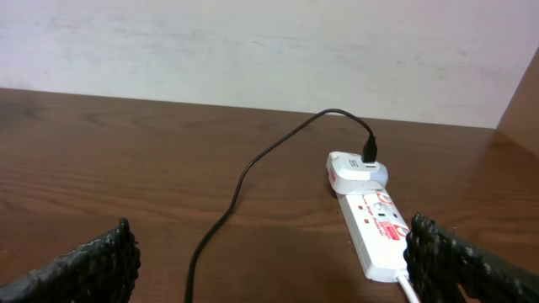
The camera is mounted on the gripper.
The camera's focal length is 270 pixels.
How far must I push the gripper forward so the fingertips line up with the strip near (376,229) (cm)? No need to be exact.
17 cm
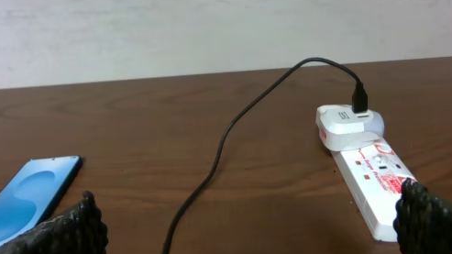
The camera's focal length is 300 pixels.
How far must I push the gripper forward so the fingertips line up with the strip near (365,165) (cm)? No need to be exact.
20 cm
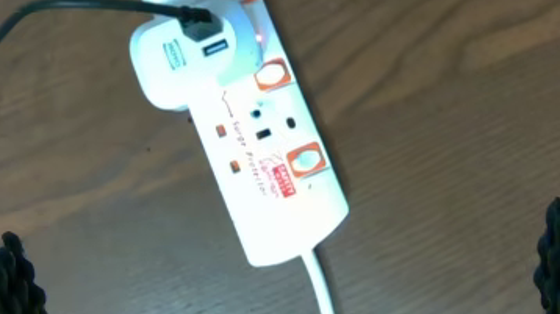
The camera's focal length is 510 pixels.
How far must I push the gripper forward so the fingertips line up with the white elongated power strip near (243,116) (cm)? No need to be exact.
19 cm
